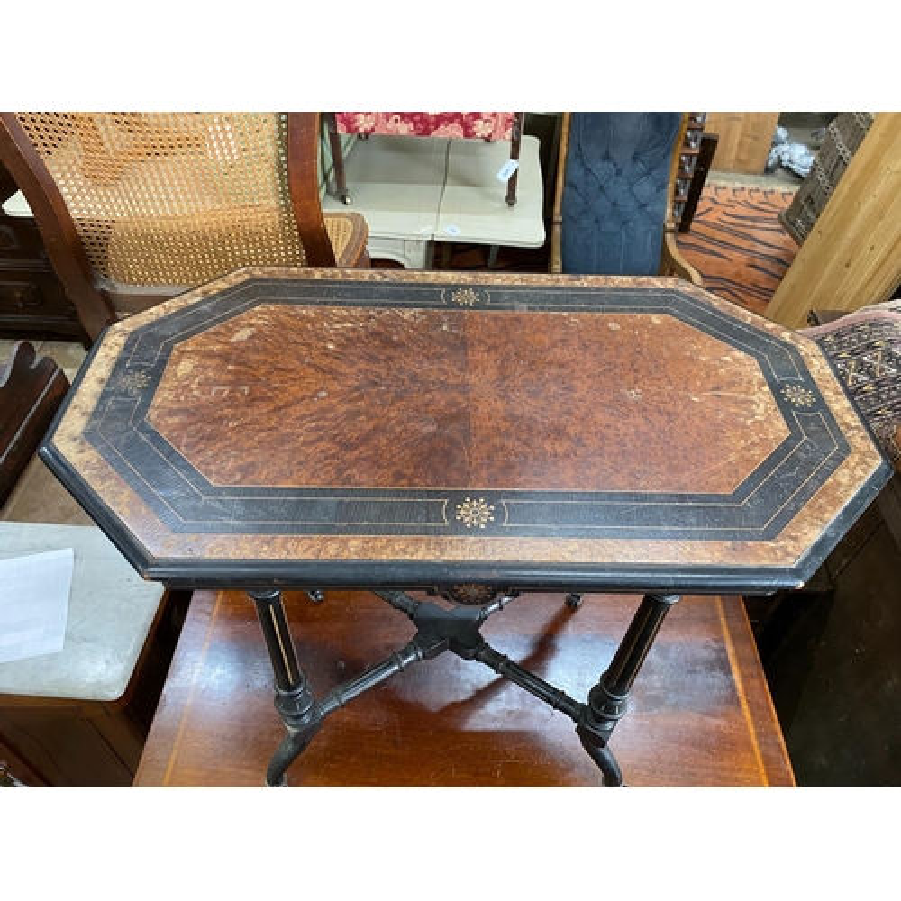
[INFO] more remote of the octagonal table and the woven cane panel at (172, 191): The woven cane panel.
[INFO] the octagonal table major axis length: 0.97 meters.
